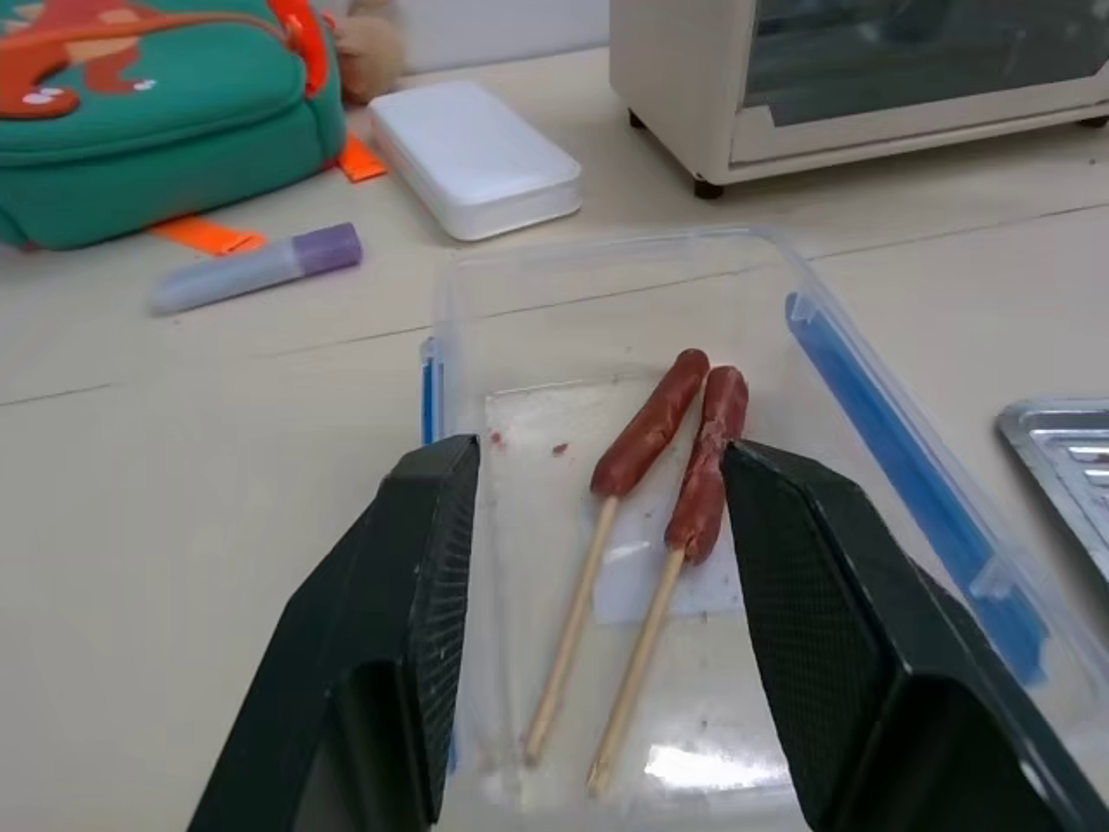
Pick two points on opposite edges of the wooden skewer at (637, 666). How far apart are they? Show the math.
Actual span ≈ 7.8 cm
Edge pixels: (592, 796), (678, 550)
Span in the image = sqrt((678 - 592)^2 + (796 - 550)^2) = 261 px
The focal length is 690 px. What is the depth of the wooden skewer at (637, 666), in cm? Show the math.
Depth = focal length * actual span / span in the image = 690 * 7.8 / 261 = 20.6 cm
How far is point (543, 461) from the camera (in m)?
0.280
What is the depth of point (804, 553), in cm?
7.3
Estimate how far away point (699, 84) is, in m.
0.356
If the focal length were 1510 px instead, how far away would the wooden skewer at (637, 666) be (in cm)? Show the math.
Depth = focal length * actual span / span in the image = 1510 * 7.8 / 261 = 45.1 cm
